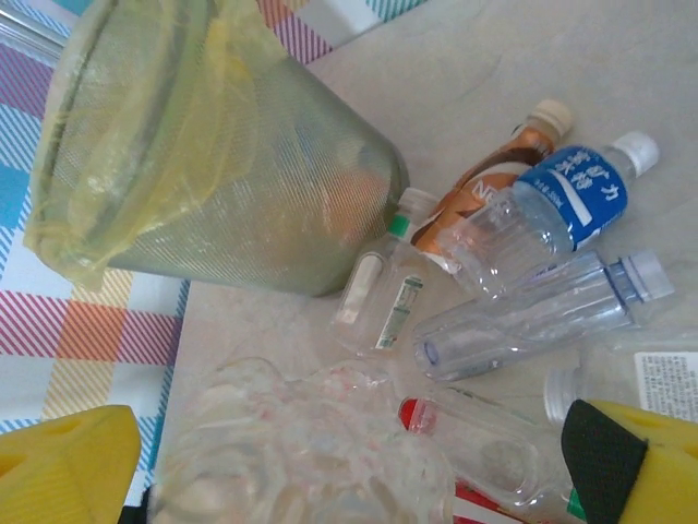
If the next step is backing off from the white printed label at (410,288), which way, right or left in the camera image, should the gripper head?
left

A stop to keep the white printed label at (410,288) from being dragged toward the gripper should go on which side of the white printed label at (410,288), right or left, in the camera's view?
left

